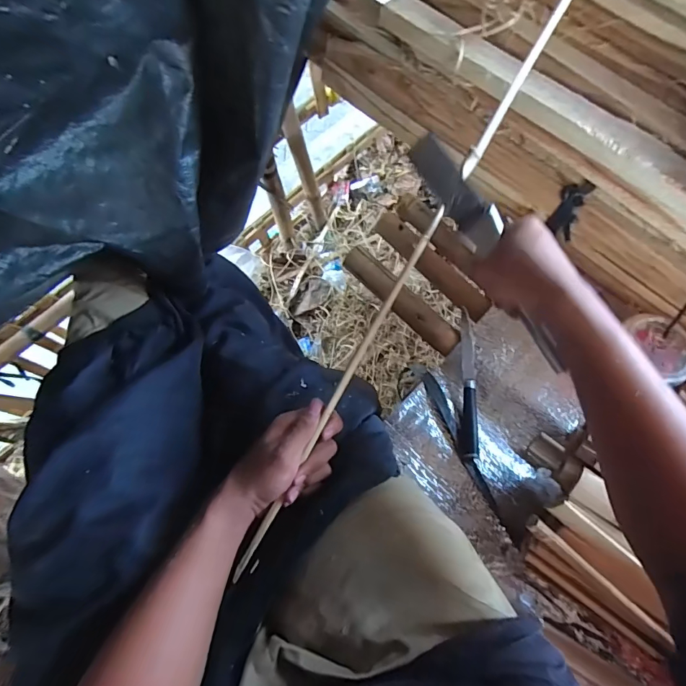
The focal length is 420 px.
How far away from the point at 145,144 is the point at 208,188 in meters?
0.088

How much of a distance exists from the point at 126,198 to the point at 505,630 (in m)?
0.604

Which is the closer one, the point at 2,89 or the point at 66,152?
the point at 2,89

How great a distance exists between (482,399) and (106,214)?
55.7 cm

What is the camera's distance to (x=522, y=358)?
2.063 ft

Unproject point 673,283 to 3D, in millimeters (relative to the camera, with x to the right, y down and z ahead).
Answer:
(445, -81, 571)

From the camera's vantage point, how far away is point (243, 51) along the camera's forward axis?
431mm

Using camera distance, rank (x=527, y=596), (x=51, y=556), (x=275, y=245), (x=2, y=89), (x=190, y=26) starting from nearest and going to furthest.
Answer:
(x=2, y=89), (x=51, y=556), (x=190, y=26), (x=527, y=596), (x=275, y=245)

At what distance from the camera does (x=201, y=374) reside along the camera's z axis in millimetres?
549

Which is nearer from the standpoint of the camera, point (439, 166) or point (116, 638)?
point (116, 638)

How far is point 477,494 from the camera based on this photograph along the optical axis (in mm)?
567

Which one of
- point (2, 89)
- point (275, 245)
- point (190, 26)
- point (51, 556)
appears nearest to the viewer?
point (2, 89)

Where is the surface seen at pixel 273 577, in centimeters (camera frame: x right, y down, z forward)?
(-6.6, 22.5, 40.7)

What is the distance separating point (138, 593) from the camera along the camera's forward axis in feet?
1.223

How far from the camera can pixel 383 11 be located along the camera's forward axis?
23.69 inches

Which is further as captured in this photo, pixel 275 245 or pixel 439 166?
pixel 275 245

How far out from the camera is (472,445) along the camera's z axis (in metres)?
0.589

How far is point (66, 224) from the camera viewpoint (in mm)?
499

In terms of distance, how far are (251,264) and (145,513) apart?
2.879 feet

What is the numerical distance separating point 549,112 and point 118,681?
0.724 metres

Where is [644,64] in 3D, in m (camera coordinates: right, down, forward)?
(0.406, -0.375, 0.571)

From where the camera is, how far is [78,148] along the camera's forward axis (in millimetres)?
471

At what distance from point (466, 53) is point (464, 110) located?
9.1cm
